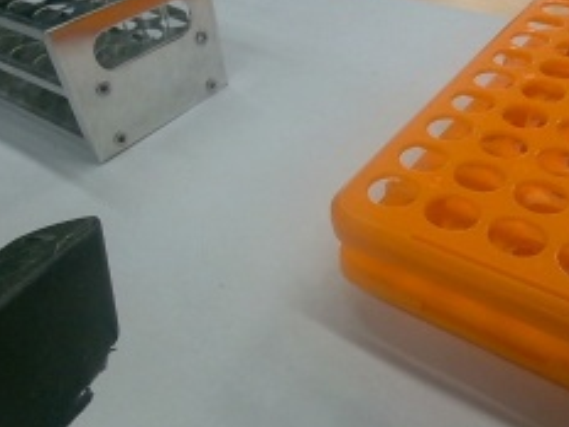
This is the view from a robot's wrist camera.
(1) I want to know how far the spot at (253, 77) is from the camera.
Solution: about 359 mm
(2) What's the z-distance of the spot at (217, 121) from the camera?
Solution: about 324 mm
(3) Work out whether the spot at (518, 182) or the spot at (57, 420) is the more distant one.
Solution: the spot at (518, 182)
